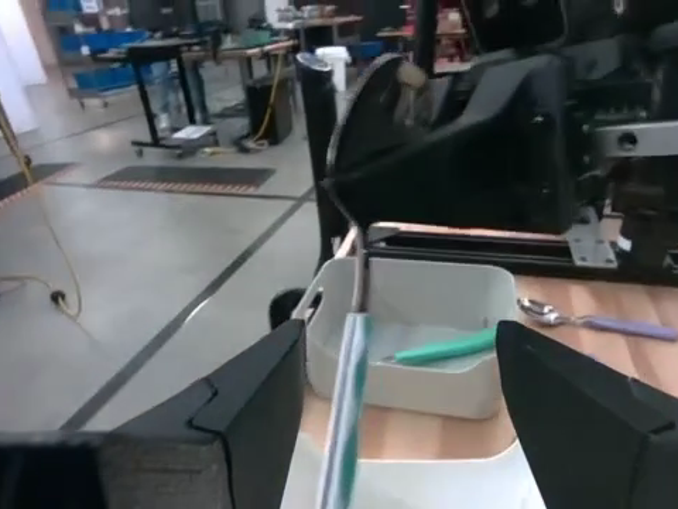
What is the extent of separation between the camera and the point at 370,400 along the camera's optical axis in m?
0.409

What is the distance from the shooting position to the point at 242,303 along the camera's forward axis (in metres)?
2.088

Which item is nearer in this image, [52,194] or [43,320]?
[43,320]

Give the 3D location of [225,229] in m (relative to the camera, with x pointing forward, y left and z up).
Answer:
(2.795, 0.681, 0.148)

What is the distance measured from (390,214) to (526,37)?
10.3cm

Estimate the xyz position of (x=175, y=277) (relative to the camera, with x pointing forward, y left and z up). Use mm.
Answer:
(2349, 821, -119)

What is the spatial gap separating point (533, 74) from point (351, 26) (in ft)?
19.857

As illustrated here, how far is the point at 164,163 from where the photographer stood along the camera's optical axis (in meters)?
4.039

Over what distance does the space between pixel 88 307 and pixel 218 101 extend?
313.5 cm

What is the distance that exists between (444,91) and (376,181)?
0.060 metres

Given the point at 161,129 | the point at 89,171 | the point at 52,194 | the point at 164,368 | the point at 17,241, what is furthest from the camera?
the point at 161,129

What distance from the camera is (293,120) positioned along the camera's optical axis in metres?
4.562

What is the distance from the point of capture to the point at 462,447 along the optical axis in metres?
0.365

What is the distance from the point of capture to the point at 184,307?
2108 millimetres

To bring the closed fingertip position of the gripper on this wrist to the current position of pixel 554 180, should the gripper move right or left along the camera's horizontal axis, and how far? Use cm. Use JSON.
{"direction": "right", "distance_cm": 5.5}

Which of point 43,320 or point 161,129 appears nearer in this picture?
point 43,320

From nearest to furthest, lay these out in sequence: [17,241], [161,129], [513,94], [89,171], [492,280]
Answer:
[513,94], [492,280], [17,241], [89,171], [161,129]

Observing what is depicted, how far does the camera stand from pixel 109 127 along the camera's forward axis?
17.373 feet

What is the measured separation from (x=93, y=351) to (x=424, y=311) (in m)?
1.795

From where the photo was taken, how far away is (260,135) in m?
4.232

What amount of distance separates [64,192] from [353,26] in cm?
380.1

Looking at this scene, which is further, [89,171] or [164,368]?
[89,171]

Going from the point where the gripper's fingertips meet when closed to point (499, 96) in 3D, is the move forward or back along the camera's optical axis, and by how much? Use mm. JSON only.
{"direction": "forward", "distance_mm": 37}

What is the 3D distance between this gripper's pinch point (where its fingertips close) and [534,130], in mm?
86

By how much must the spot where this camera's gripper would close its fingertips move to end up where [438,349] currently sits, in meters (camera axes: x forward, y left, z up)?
(0.339, -0.083, -0.074)

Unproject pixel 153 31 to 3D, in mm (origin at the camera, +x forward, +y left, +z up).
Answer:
(3858, 1535, 1844)

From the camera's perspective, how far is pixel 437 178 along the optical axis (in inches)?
5.64
